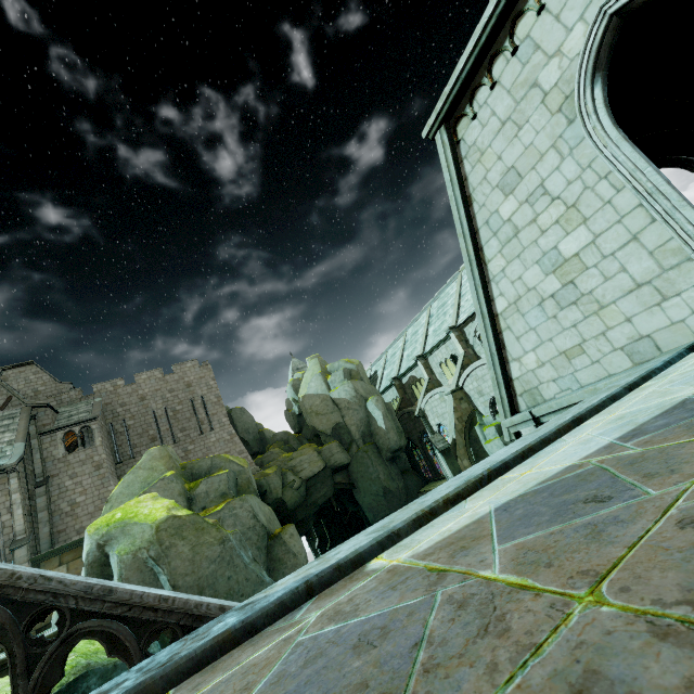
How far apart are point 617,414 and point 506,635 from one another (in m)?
2.72

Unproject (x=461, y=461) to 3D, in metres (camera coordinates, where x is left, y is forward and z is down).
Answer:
(-8.31, 25.20, 8.31)

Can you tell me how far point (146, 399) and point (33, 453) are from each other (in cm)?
838

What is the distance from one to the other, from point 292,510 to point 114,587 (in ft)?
90.2

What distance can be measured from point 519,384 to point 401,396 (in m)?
33.5

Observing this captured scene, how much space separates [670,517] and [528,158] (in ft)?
21.8

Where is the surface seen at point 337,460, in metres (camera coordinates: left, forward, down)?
(0.86, 32.53, 10.62)

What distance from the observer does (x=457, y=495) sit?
2514 mm

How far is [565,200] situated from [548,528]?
6.04 metres

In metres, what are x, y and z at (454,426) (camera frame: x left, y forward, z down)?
(-8.20, 26.36, 6.05)

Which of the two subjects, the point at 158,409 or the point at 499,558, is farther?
the point at 158,409

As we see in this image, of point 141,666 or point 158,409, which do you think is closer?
point 141,666

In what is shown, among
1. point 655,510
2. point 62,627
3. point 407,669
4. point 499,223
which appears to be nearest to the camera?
point 407,669

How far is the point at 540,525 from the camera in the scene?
4.79 ft

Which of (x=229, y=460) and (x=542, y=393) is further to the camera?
(x=229, y=460)

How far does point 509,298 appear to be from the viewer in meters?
7.07

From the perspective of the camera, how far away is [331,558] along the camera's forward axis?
2252mm

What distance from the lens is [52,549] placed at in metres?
20.2

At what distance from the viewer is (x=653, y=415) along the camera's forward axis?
232cm

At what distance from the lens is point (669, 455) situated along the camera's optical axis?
1.53m

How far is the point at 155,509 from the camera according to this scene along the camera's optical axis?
12250 mm

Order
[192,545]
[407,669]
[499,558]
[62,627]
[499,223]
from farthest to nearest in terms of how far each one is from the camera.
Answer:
[192,545] > [499,223] > [62,627] > [499,558] > [407,669]

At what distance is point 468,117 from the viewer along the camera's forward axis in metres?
6.84
